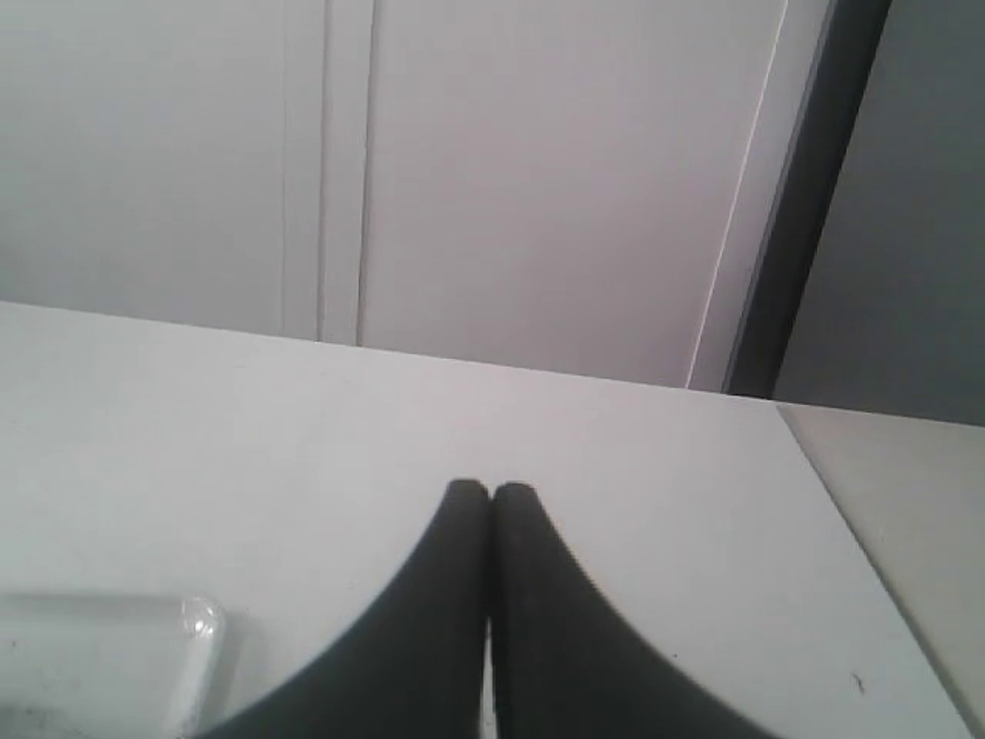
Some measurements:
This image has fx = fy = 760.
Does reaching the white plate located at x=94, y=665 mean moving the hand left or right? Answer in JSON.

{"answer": "left"}

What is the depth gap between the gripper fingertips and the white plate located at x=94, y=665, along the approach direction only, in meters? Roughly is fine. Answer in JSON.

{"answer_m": 0.21}

